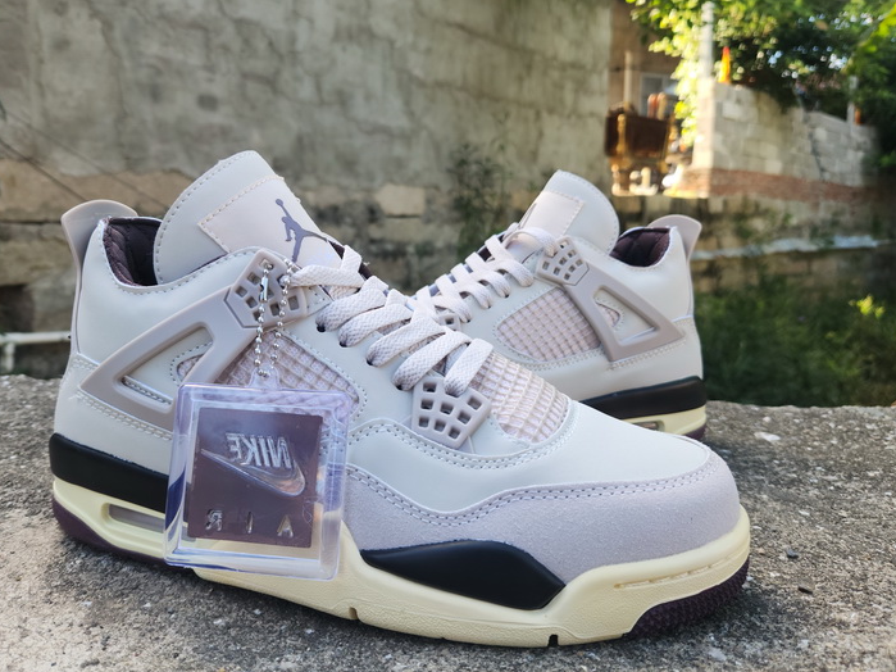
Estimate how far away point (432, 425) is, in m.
0.225
